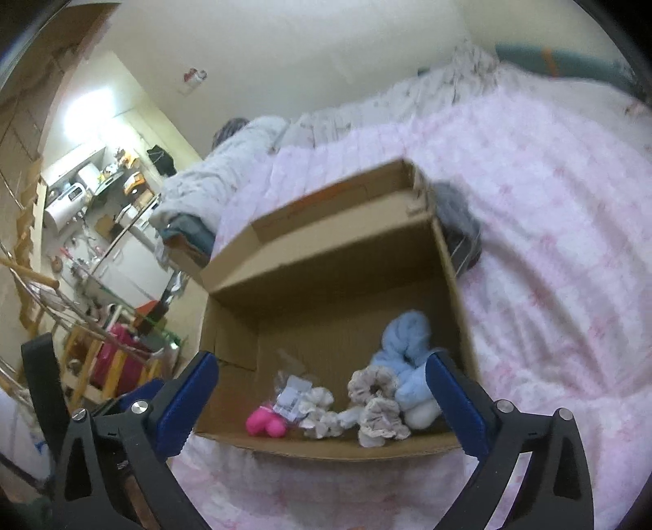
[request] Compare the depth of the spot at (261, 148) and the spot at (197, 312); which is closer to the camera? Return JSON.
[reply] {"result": "spot at (261, 148)"}
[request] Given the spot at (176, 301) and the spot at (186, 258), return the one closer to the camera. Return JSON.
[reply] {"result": "spot at (186, 258)"}
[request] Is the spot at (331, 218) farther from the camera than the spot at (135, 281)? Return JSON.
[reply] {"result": false}
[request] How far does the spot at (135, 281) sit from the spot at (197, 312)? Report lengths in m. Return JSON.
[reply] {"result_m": 1.10}
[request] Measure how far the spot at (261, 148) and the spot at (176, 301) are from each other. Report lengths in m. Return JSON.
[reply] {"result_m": 1.79}
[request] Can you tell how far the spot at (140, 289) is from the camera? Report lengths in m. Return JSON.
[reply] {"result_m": 2.14}
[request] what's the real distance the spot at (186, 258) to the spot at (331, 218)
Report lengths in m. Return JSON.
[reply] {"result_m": 0.83}
